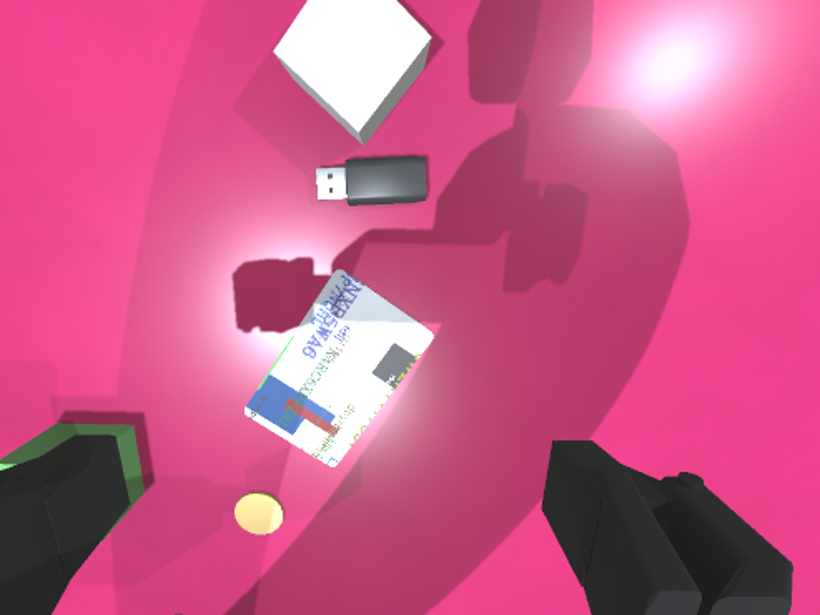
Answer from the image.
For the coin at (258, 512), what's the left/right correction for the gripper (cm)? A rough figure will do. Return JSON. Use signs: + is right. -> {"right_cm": -5}
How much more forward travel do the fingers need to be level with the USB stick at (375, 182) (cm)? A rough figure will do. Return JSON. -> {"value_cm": 9}
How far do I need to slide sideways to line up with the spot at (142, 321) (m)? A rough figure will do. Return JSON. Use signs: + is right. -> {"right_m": -0.10}
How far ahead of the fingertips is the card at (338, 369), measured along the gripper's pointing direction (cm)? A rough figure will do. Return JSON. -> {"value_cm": 10}
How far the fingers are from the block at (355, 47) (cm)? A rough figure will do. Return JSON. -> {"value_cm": 13}
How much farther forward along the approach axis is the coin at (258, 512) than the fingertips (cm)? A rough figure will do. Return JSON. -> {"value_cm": 10}
